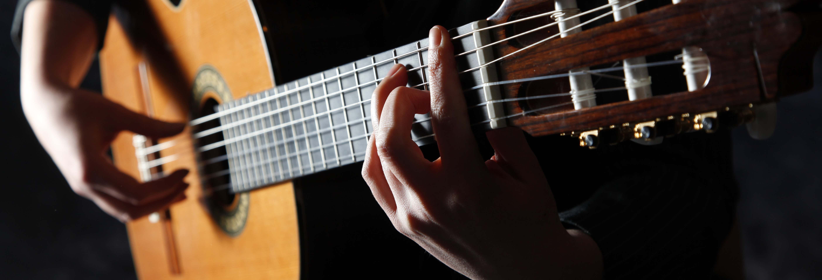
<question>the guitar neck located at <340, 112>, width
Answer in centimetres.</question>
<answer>roughly 5.7 centimetres</answer>
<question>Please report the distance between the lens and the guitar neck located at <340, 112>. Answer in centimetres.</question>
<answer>30.4 centimetres from the camera.</answer>
